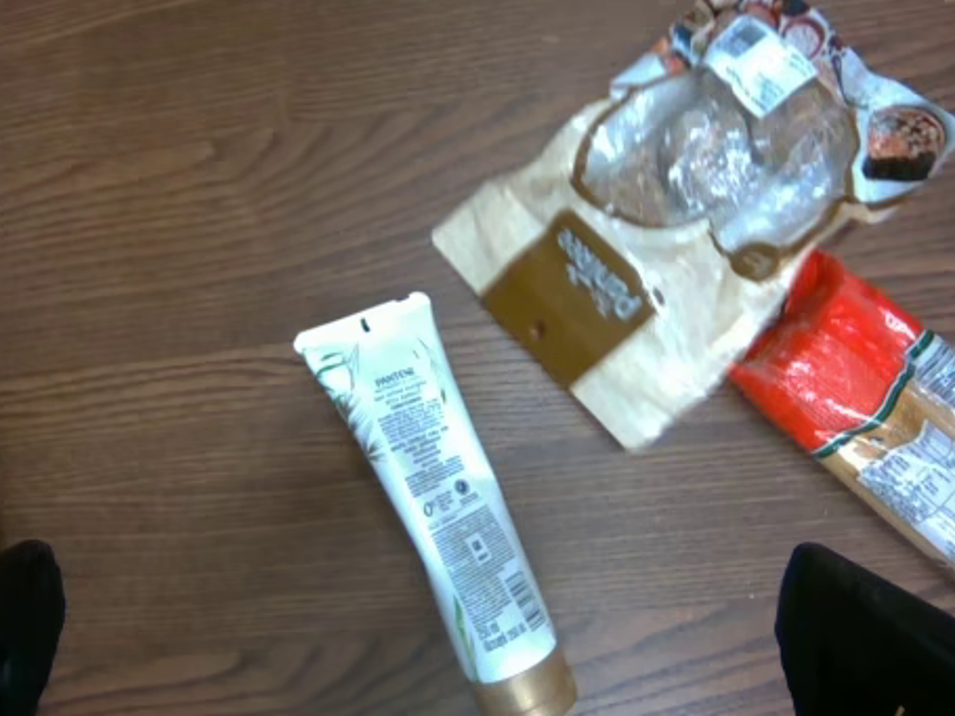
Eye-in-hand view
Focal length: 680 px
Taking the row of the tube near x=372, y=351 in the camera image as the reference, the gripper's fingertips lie below it.
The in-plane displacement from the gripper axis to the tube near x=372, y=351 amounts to 0.020 meters left and 0.086 meters down.
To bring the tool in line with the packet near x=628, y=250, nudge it right.
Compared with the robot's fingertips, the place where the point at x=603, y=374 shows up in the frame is higher.
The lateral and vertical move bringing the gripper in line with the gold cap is 0.062 meters right and 0.205 meters down.
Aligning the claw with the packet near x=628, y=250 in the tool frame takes 0.111 meters right and 0.040 meters down.
